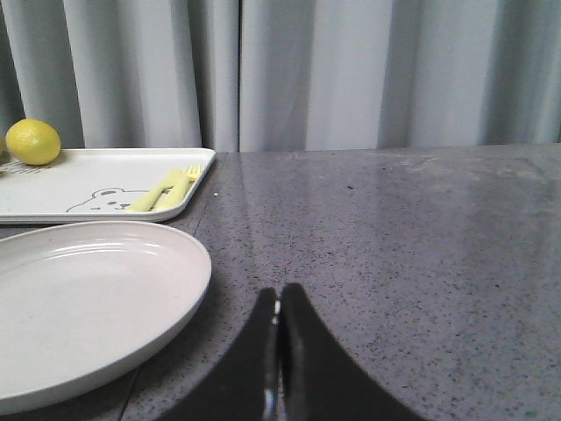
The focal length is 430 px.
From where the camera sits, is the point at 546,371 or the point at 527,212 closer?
the point at 546,371

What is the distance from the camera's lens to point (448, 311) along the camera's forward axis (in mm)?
293

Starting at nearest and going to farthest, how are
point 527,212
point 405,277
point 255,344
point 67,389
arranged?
point 255,344, point 67,389, point 405,277, point 527,212

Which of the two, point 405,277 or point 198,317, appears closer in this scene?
point 198,317

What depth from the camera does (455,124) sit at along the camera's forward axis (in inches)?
28.80

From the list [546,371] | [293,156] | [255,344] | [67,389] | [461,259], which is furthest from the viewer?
[293,156]

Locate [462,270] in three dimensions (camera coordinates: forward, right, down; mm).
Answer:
(344, 146, 56)

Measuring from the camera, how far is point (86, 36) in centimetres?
65.4

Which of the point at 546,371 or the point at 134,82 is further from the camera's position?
the point at 134,82

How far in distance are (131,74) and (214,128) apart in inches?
6.13

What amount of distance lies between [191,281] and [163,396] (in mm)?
93

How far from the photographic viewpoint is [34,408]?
20.3 cm

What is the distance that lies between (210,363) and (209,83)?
52.8 cm

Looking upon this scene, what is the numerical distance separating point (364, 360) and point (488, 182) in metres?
0.39

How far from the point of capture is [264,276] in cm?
33.9

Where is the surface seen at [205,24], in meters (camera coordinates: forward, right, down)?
(0.660, -0.110, -0.266)

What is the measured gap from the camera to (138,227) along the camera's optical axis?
0.37 m

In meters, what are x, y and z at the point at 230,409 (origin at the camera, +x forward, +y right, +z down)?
(0.063, -0.007, 0.030)

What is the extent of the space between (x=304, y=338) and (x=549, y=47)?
0.78 metres

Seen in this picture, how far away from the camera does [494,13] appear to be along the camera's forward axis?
2.154 feet

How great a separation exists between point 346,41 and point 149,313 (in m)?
0.53

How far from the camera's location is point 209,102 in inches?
27.69

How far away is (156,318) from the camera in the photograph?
0.29 m
